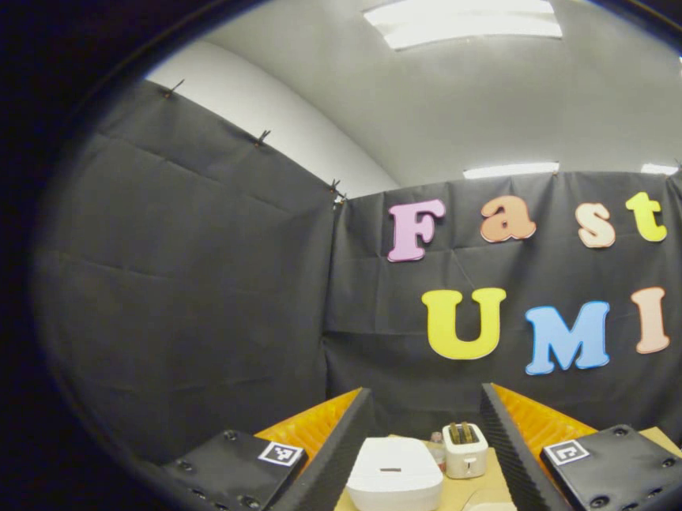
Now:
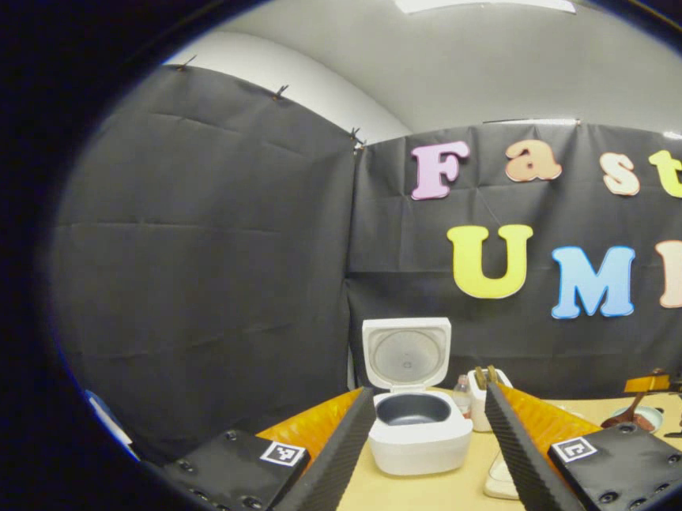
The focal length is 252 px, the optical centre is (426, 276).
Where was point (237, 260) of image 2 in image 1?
[218, 317]
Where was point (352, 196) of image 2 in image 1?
[331, 252]
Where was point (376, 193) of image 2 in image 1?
[353, 252]
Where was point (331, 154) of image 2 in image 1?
[311, 208]
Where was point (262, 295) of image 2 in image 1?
[243, 352]
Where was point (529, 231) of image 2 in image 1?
[502, 293]
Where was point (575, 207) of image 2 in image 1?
[549, 265]
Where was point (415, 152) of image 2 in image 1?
[392, 210]
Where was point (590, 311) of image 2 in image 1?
[565, 365]
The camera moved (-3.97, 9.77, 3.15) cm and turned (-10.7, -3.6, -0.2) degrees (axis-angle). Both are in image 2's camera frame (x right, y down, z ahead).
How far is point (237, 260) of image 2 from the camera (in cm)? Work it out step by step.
Match in image 1: (218, 317)
Lens distortion: too large to triangulate
Depth by eye ≈ 70.6 cm
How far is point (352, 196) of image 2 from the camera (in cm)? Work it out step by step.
Match in image 1: (331, 252)
Lens distortion: too large to triangulate
Depth by eye ≈ 130.3 cm
